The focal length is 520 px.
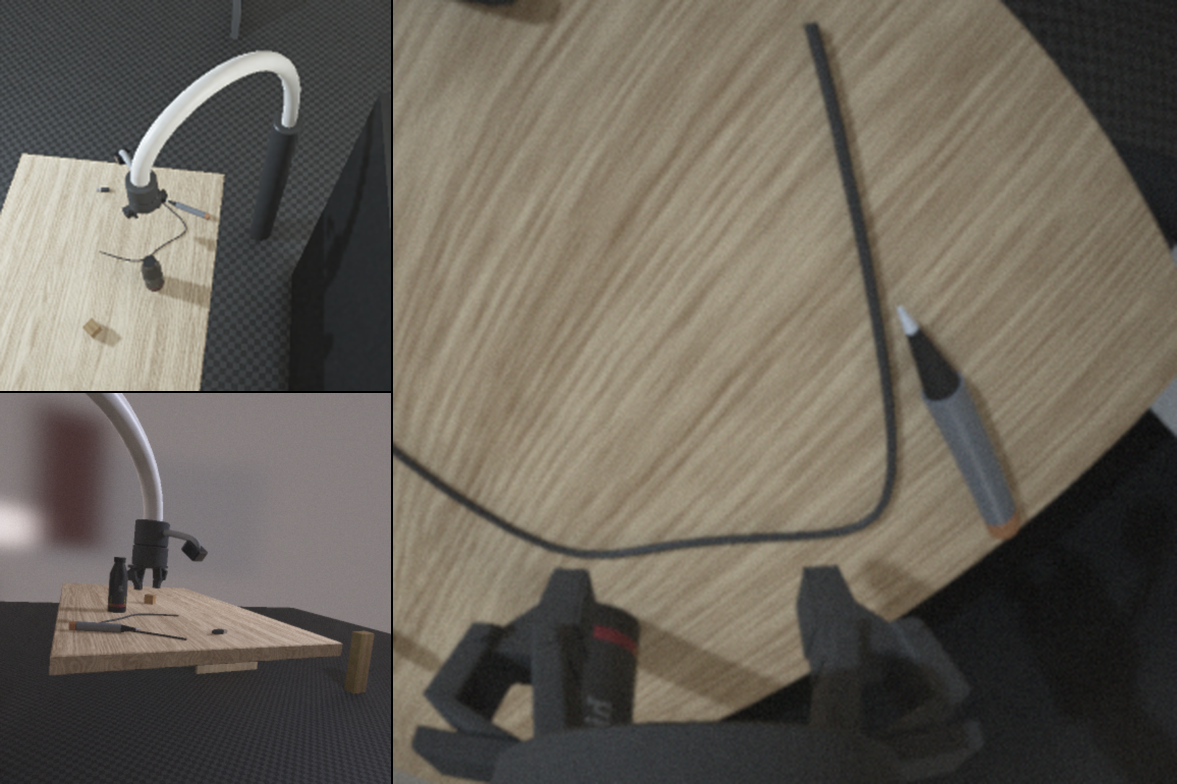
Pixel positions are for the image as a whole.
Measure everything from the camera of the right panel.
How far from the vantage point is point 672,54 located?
123 millimetres

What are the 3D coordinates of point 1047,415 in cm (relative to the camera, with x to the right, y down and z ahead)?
(11.8, 0.8, 21.1)

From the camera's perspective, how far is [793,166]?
0.478 feet

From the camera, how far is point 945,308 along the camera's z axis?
0.18 m

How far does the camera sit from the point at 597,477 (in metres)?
0.20

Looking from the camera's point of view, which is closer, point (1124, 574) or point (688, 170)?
point (688, 170)

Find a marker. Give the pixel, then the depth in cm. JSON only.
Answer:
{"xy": [963, 431], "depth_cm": 18.6}

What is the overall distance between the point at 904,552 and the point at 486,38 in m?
0.27

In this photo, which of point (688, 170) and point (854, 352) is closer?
point (688, 170)

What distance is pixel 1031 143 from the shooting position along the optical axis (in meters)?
0.15

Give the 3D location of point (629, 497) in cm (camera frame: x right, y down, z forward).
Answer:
(-6.4, 4.3, 20.4)

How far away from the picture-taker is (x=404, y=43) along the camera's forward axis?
0.330 ft

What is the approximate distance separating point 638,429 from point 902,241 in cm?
11.6

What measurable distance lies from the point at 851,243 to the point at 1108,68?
42.13 inches

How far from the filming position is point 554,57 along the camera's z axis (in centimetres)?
11.6

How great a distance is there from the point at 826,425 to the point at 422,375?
0.16 m

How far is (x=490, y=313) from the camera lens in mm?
154
